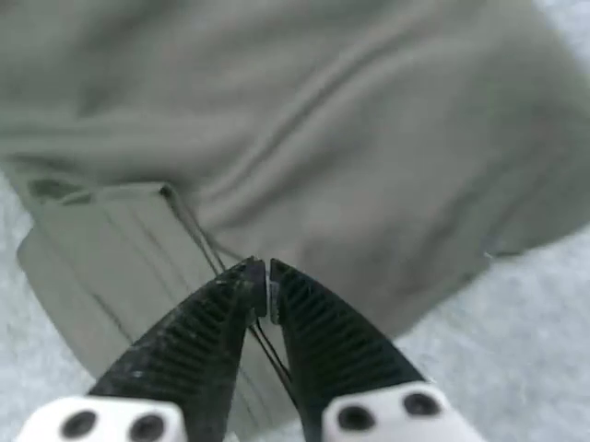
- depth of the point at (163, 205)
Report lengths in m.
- It's about 0.150m away.
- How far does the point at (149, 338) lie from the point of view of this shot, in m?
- It's roughly 0.095m from the lens.
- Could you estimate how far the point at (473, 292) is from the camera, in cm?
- Around 18.1cm.
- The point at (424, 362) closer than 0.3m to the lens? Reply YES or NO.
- YES
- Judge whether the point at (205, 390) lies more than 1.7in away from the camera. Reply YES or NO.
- YES
